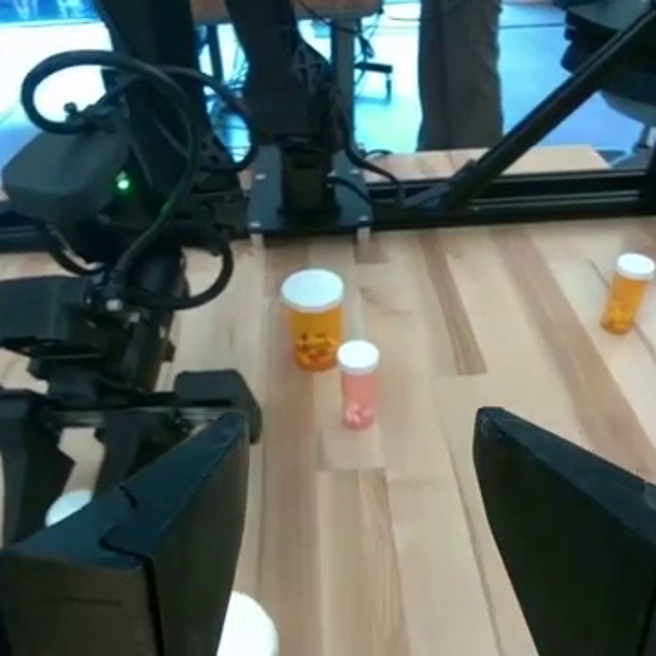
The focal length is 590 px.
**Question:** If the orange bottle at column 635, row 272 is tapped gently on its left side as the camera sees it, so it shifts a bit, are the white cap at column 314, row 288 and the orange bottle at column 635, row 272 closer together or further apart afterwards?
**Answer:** further apart

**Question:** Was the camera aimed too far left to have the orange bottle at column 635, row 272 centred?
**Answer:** yes

